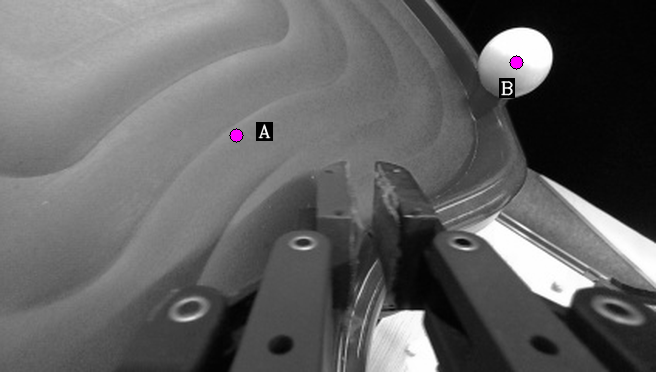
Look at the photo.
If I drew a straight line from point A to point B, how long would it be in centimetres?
13.6
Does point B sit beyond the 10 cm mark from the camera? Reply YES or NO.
YES
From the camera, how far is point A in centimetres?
11.5
